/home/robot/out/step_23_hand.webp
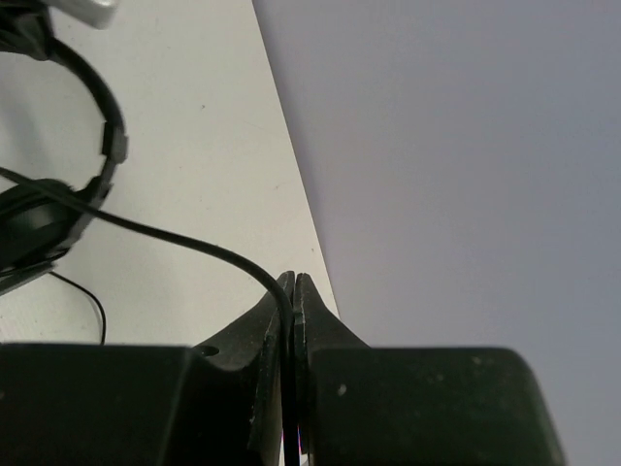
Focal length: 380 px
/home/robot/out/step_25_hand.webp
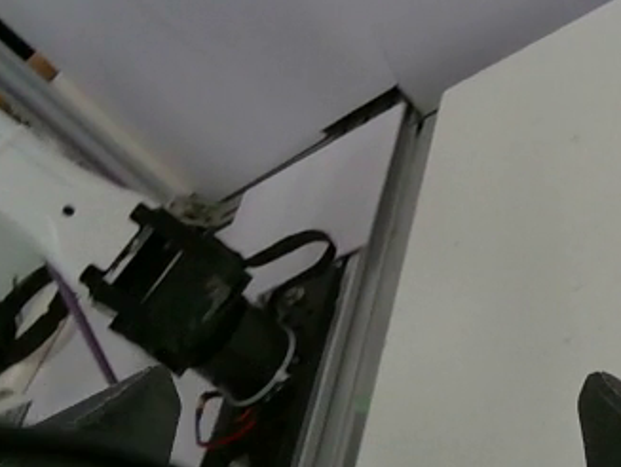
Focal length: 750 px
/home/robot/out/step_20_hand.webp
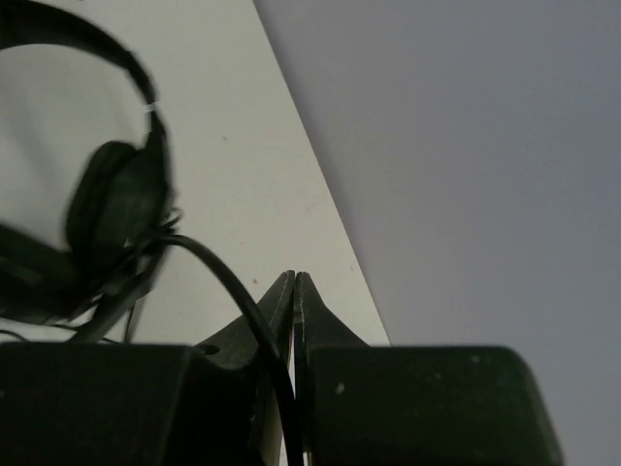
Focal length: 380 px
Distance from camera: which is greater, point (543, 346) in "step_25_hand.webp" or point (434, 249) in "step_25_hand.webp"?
Point (434, 249) in "step_25_hand.webp"

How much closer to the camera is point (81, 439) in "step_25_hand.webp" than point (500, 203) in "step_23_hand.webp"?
40.2 centimeters

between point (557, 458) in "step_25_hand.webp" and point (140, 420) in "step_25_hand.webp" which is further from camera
Point (557, 458) in "step_25_hand.webp"

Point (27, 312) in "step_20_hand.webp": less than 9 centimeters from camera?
No

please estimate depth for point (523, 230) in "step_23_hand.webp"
About 50.1 centimeters

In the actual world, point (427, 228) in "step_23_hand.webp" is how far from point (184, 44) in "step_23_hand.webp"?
About 45.2 centimeters

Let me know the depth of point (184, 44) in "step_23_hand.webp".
About 54.7 centimeters

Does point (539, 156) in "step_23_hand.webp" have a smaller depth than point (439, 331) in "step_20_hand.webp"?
Yes

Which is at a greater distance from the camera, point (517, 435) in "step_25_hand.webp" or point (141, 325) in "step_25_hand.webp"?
Point (141, 325) in "step_25_hand.webp"

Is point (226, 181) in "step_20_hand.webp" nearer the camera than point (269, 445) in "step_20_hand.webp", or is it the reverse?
Point (269, 445) in "step_20_hand.webp"

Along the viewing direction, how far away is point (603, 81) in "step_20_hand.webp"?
About 40.0 centimeters

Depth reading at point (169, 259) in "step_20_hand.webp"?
About 45.3 centimeters

